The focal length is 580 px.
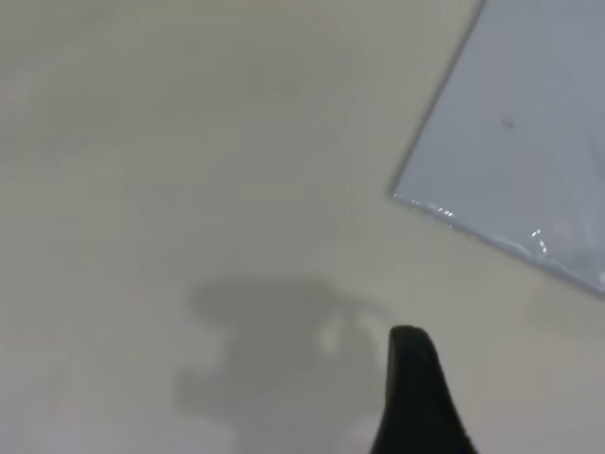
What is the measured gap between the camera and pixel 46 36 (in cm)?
44.5

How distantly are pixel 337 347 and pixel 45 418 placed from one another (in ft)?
0.67

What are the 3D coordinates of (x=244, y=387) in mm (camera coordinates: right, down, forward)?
(-45, 106, 401)

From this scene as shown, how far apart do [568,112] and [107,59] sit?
34.8 cm

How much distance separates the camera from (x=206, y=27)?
447mm

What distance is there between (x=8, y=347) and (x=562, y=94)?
439 millimetres

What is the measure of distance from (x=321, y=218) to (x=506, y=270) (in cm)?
13.7

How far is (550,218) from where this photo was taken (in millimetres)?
421

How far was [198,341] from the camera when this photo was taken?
40.6cm

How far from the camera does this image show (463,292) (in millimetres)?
413

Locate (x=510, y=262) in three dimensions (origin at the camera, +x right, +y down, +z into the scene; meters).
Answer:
(0.144, 0.020, 0.417)

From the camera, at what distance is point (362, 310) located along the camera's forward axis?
410 millimetres

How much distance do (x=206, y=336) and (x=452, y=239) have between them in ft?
0.62

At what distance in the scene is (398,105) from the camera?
1.432 feet

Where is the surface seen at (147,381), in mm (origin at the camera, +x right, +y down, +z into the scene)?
(-111, 102, 402)

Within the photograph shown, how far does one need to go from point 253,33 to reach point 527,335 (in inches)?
11.81

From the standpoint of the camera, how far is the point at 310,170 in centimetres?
42.8

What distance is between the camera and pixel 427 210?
1.385 feet
